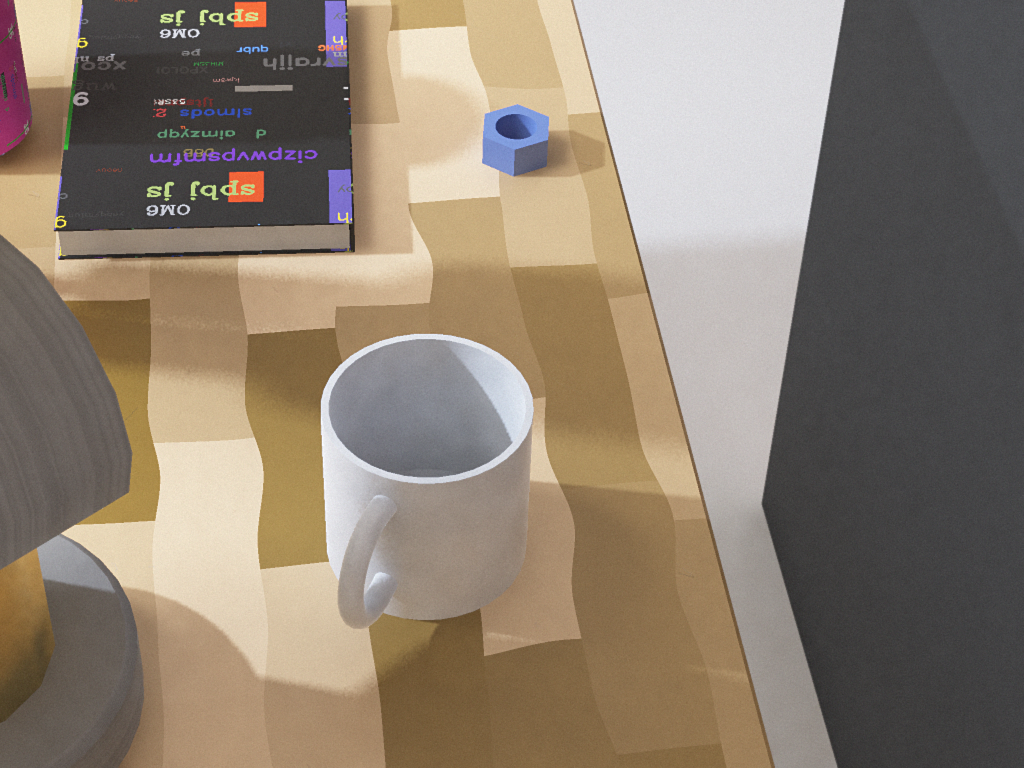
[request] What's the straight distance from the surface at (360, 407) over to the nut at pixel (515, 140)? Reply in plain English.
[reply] Straight line: 23.4 centimetres.
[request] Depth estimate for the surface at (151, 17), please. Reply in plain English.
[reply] The depth is 110.0 centimetres.
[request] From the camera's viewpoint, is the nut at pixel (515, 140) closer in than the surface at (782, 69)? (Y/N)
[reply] Y
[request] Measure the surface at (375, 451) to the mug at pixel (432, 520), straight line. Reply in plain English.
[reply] About 8.4 centimetres.
